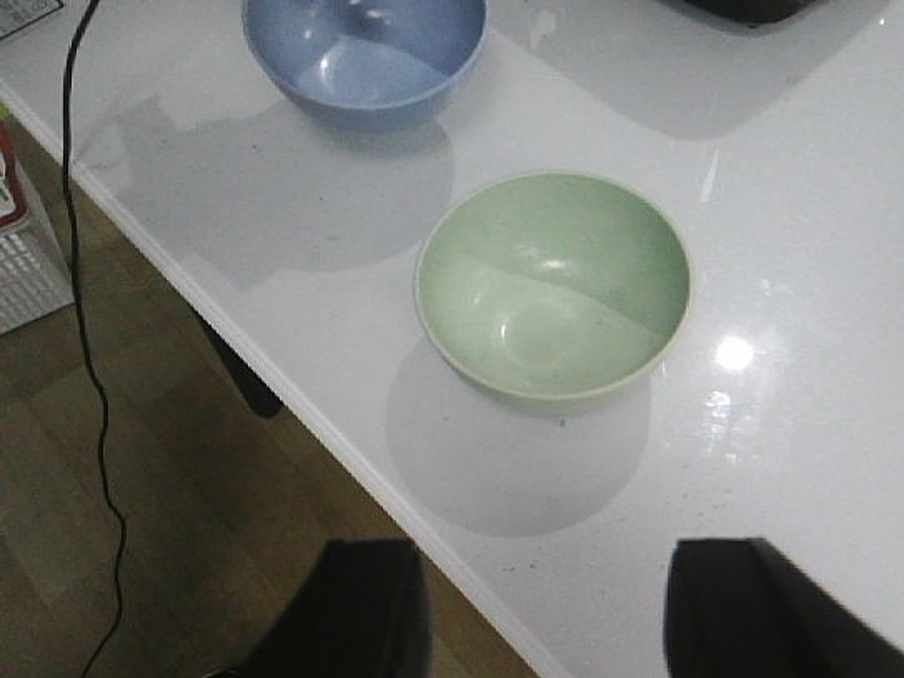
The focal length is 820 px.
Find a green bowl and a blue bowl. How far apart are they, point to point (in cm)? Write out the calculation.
Green bowl: pixel (553, 284), depth ≈ 46.1 cm
Blue bowl: pixel (372, 65), depth ≈ 54.3 cm
Offset in the image plane ≈ 19.2 cm
Depth offset = 54.3 − 46.1 = 8.2 cm
Total distance = √(offset in the image plane² + depth offset²) = √(19.2² + 8.2²) = 20.9 cm
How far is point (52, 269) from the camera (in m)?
1.337
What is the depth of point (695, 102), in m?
0.530
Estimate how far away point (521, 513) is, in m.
0.394
